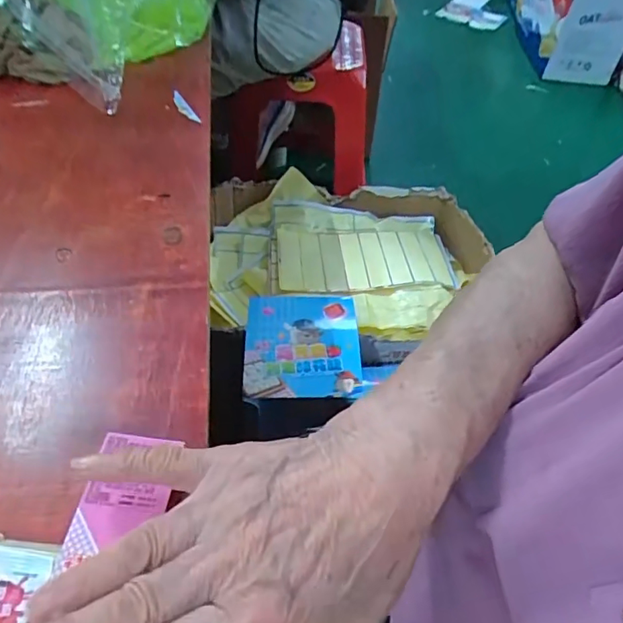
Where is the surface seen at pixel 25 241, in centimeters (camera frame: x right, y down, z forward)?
(-19.3, -4.7, 35.9)

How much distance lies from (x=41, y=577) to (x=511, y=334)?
241 mm

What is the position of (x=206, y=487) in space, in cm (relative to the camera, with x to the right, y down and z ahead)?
(-4.3, 7.2, 21.6)

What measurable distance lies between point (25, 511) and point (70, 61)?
362 mm

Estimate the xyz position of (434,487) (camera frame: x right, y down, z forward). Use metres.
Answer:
(0.051, 0.073, 0.220)

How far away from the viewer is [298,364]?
65.0cm

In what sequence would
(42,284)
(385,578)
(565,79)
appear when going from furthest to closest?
(565,79) → (42,284) → (385,578)

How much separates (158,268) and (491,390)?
21.6 centimetres

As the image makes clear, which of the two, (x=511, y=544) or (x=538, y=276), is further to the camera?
(x=538, y=276)

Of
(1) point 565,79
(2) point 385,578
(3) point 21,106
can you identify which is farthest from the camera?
(1) point 565,79

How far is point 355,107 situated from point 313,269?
1.173ft

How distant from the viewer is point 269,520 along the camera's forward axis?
0.200 m

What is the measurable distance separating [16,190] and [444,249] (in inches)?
33.13

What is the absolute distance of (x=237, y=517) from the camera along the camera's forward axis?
201 mm

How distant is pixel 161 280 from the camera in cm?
33.8

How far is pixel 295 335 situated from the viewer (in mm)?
677

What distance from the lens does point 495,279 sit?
0.298 meters

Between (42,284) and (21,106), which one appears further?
(21,106)

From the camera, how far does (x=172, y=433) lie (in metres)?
0.272

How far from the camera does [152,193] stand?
1.301 feet

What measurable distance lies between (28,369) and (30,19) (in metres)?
0.331

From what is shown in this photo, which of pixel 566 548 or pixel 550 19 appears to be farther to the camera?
pixel 550 19

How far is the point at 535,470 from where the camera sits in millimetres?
234
